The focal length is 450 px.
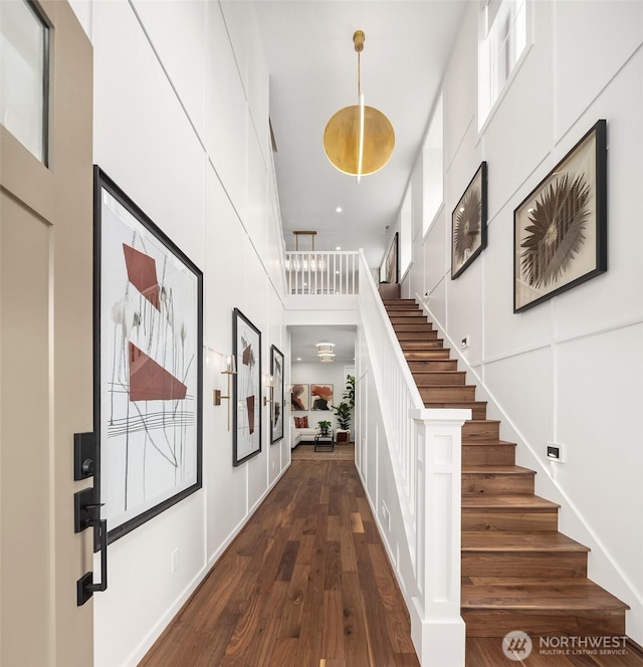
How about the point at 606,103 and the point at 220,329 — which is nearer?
the point at 606,103

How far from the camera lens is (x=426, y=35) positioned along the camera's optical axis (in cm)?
547

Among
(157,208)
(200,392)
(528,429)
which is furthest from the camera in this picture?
(528,429)

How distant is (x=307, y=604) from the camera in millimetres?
2627

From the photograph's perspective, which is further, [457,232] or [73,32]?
[457,232]

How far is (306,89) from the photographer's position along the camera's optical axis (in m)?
6.46

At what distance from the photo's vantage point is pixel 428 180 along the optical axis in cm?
761

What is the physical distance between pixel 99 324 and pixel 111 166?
65 cm

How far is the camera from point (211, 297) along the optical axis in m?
3.15

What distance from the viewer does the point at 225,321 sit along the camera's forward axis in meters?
3.53

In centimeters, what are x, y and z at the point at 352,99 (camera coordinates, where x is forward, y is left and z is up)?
(668, -46, 349)

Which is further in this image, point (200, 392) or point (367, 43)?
point (367, 43)

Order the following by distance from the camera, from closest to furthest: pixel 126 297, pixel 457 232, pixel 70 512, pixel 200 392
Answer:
pixel 70 512 < pixel 126 297 < pixel 200 392 < pixel 457 232

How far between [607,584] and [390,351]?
1.96 m

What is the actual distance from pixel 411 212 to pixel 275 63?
13.0 ft

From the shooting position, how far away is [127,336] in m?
1.87

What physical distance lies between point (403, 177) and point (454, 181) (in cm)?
373

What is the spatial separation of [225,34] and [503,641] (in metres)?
4.53

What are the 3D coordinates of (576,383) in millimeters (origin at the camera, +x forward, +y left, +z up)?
(2748, -1563, -305)

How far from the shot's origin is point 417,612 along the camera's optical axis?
2.19m

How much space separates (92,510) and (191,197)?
209 cm

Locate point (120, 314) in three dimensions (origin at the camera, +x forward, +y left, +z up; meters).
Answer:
(1.82, 0.82, 0.08)

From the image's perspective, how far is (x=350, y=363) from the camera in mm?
15008
